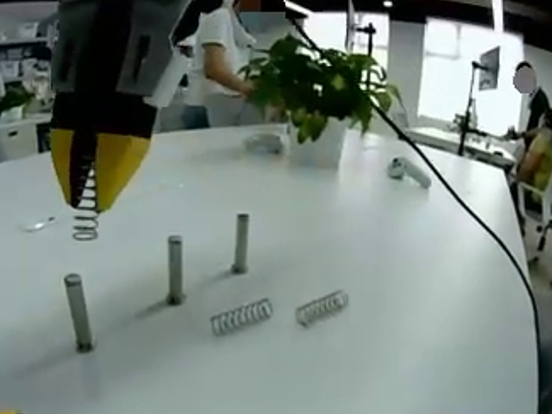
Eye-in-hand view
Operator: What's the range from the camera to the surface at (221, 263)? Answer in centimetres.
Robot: 36.1cm
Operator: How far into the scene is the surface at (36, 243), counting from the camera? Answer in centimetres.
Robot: 35.8cm
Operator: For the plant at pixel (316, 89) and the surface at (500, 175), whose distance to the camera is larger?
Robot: the surface at (500, 175)
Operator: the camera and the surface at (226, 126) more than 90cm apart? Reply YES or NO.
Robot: YES
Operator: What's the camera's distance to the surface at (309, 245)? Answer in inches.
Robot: 16.8in
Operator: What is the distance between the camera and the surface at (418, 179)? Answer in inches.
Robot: 32.9in
